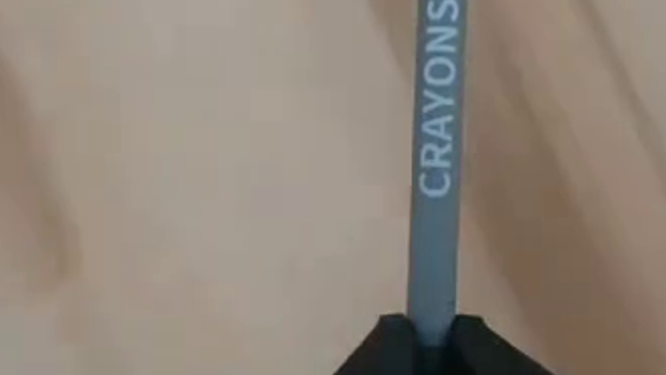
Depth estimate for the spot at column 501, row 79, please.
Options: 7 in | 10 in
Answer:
7 in
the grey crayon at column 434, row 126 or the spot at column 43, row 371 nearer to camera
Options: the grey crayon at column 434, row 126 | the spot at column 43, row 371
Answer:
the grey crayon at column 434, row 126
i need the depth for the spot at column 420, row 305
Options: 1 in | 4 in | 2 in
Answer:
4 in
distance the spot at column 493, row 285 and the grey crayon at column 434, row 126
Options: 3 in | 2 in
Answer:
3 in
